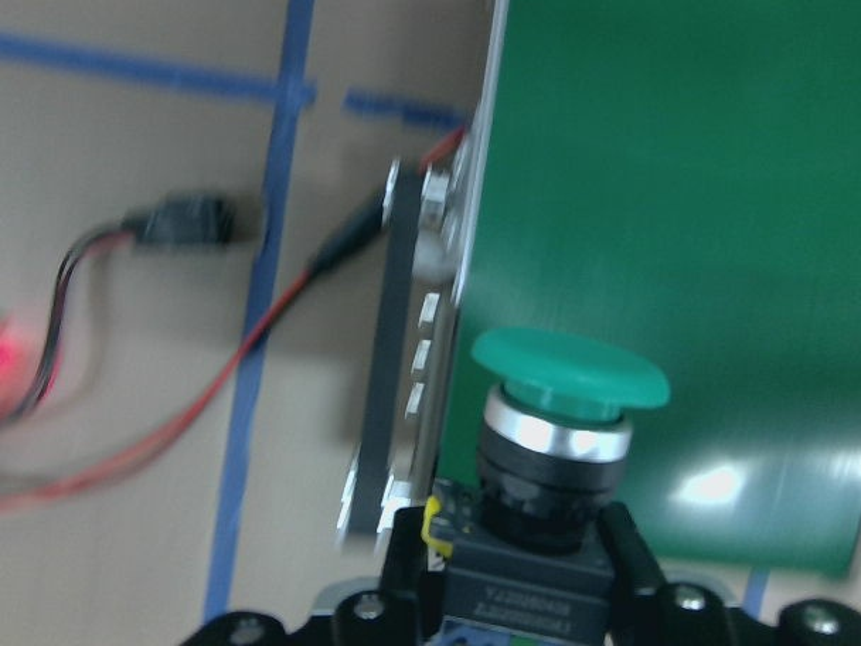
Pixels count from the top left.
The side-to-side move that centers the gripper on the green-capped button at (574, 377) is 0.7cm to the right.
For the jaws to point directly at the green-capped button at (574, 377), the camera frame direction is up.
